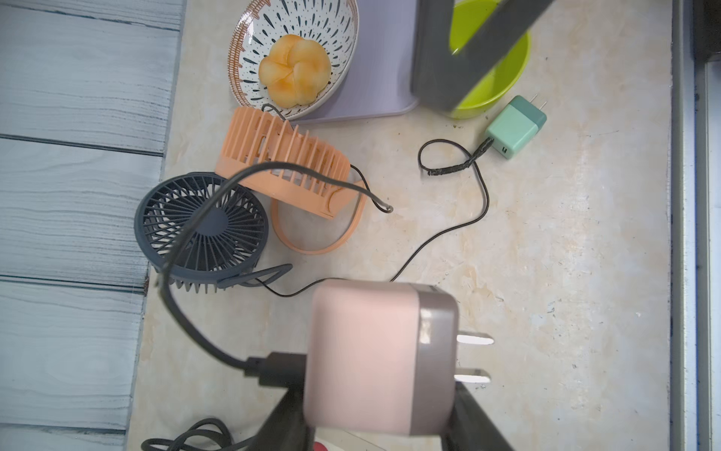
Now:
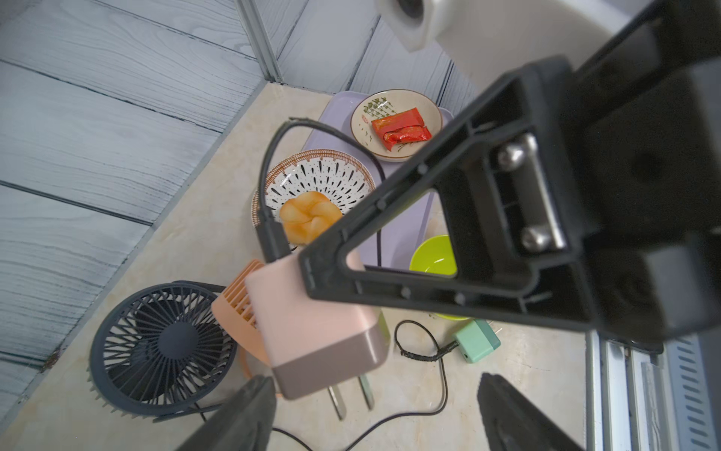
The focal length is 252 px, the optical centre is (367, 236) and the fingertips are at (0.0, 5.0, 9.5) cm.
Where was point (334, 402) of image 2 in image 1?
[373, 243]
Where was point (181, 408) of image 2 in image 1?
[240, 270]
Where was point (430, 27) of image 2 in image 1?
out of view
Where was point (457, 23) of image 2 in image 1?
out of view
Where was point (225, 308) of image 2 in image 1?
[237, 166]
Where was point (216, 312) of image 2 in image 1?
[230, 174]
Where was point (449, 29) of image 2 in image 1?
out of view
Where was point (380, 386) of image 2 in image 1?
[415, 215]
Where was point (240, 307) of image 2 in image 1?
[253, 157]
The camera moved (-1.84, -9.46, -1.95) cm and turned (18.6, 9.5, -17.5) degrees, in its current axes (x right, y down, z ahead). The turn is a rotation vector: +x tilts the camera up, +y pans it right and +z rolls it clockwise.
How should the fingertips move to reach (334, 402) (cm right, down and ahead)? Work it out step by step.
Match in image 1: (373, 243)
Lens distortion: small, but non-square pixels can throw off triangulation
Depth by eye ~ 31.2 cm
Right of the camera ~ -4.2 cm
Down from the camera ~ 19.2 cm
Offset = (right, down, depth) - fingertips = (-4.2, 19.2, 31.2) - (0.0, 5.0, 9.5) = (-4.2, 14.2, 21.7) cm
Would closing now pinch that exact spot? no
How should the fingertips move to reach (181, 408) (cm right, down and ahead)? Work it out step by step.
Match in image 1: (240, 270)
Lens distortion: small, but non-square pixels can throw off triangulation
Depth by eye ~ 25.3 cm
Right of the camera ~ -18.8 cm
Down from the camera ~ 16.1 cm
Offset = (right, down, depth) - fingertips = (-18.8, 16.1, 25.3) - (0.0, 5.0, 9.5) = (-18.8, 11.1, 15.8) cm
Would closing now pinch that exact spot? no
